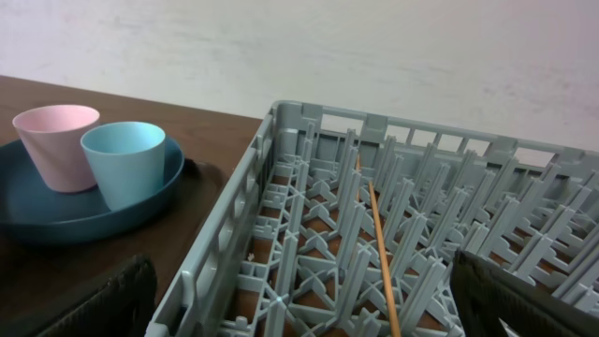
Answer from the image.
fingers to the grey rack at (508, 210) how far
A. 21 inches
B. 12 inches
B

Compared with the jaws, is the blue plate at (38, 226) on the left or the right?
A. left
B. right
A

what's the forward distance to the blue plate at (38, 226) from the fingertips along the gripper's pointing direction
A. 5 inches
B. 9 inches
A

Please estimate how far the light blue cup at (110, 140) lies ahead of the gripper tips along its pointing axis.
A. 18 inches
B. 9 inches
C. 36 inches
B

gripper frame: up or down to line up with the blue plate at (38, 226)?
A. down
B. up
A

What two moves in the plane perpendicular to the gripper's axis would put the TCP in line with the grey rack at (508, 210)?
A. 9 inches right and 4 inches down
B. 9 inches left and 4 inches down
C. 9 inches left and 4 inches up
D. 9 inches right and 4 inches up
A

